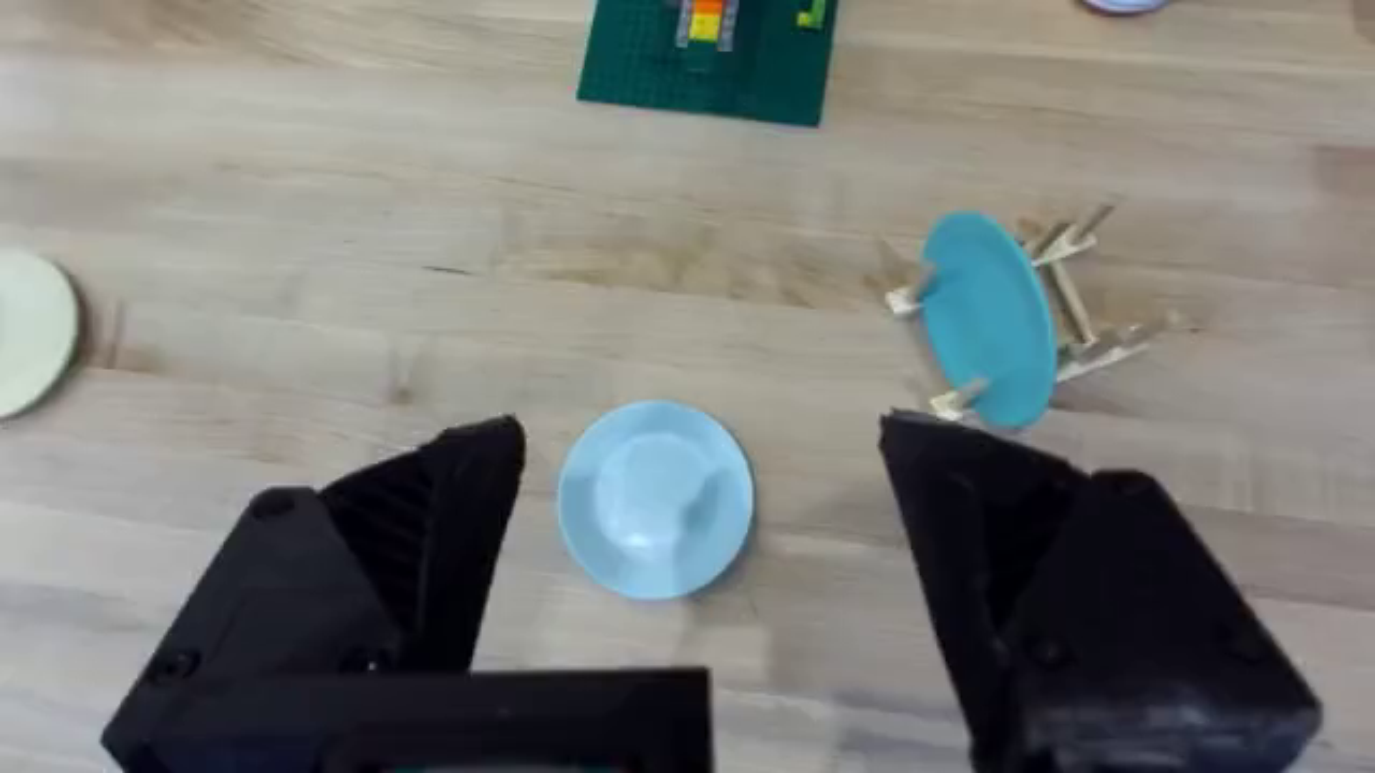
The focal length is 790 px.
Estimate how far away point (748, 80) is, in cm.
51.0
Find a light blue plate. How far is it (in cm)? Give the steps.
Pixel: (656, 484)
Edge pixels: (656, 402), (656, 598)
Size in the image = 598 − 402 = 196 px
Actual size ≈ 11.2 cm
Depth = focal length × actual size / size in the image = 790 × 11.2 / 196 = 45.1 cm
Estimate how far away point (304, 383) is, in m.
0.495
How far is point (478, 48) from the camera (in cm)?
53.3
